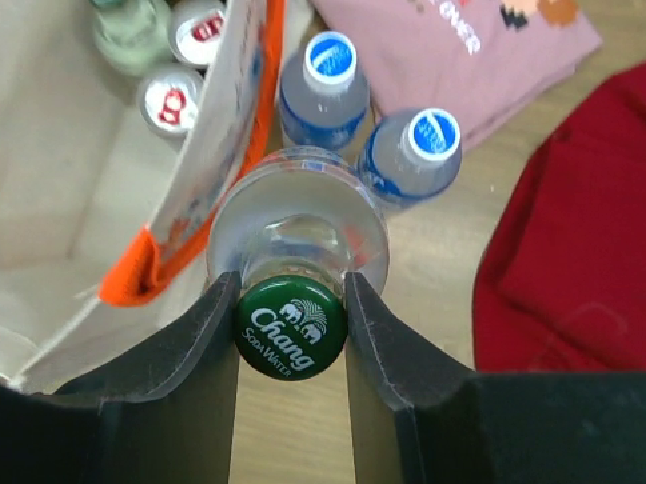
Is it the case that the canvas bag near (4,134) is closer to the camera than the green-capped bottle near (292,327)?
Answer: No
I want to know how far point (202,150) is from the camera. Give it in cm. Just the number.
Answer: 26.0
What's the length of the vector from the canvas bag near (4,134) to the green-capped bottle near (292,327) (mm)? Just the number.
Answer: 329
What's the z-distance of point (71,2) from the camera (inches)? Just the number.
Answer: 14.2
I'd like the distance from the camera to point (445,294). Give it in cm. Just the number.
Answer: 49.9
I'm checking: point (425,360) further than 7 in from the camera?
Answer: No
